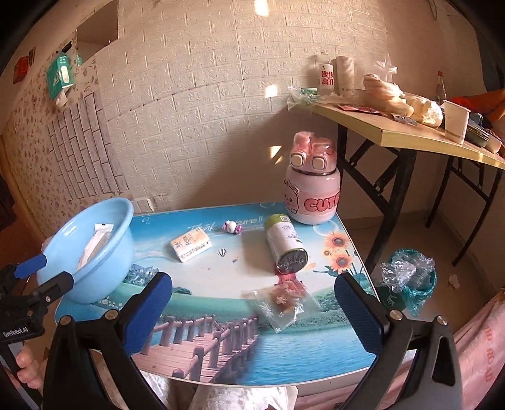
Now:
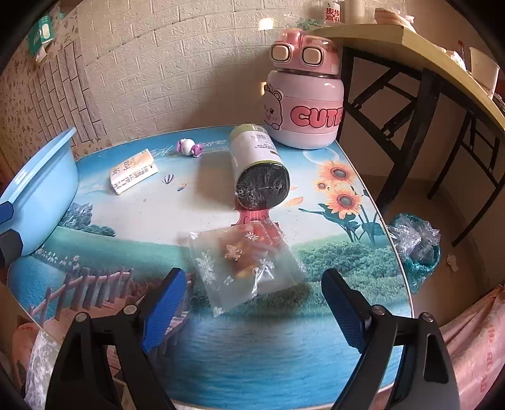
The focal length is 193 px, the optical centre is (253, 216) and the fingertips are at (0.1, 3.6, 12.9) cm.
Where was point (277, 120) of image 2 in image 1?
[294, 206]
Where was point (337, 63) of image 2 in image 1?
[335, 159]
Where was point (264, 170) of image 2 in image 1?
[294, 253]
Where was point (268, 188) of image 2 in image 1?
[295, 262]
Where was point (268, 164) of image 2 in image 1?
[296, 250]
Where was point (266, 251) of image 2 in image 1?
[298, 297]
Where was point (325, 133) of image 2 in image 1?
[328, 212]
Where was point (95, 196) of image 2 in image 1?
[158, 261]
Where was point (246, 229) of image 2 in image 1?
[285, 287]
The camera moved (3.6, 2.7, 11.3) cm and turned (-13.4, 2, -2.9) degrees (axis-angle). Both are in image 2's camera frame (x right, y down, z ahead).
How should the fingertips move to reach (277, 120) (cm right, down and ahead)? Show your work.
In image 1: (294, 206)
Lens distortion: too large to triangulate
Depth ≈ 21.5 cm
Right of the camera ≈ 3.0 cm
Down from the camera ≈ -11.9 cm
From the fingertips = (right, down, depth) - fingertips = (3.0, -11.9, 21.5) - (0.1, 3.6, 12.9) = (2.9, -15.5, 8.6) cm
Between the fingers? no
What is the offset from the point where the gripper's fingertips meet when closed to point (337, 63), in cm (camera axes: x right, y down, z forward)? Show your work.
In image 1: (335, 159)
Lens distortion: too large to triangulate
Depth ≈ 15.5 cm
Right of the camera ≈ 9.8 cm
Down from the camera ≈ -17.8 cm
From the fingertips = (right, down, depth) - fingertips = (9.8, -17.8, 15.5) - (0.1, 3.6, 12.9) = (9.7, -21.4, 2.6) cm
Between the fingers? no
